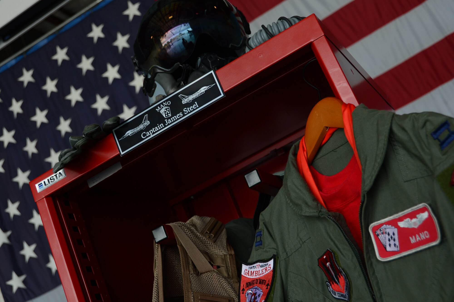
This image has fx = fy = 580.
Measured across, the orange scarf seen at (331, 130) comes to 17.0 centimetres.
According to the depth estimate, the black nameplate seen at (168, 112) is 115.8 centimetres from the camera.
